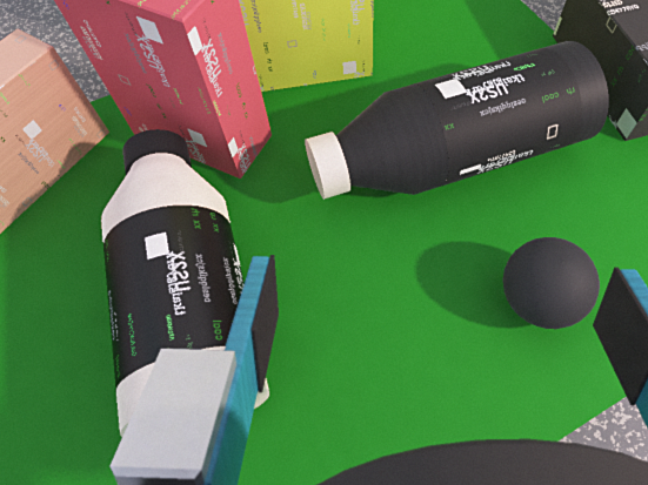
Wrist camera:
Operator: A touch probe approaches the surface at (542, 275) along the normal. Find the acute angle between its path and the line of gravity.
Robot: 29°
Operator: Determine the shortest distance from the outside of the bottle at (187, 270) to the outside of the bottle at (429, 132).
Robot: 45 mm
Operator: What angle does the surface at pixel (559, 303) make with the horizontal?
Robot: 49°
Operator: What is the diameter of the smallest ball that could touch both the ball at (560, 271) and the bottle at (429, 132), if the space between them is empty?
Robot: 43 mm
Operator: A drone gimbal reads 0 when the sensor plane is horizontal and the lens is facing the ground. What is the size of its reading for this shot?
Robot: 27°
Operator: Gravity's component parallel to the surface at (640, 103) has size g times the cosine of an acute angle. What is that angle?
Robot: 0°
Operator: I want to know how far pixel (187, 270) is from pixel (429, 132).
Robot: 119 mm
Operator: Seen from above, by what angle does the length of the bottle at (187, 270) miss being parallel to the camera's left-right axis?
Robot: 74°
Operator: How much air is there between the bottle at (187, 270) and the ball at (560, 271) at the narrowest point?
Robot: 107 mm
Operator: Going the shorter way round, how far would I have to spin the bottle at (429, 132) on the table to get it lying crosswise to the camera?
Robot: 18°
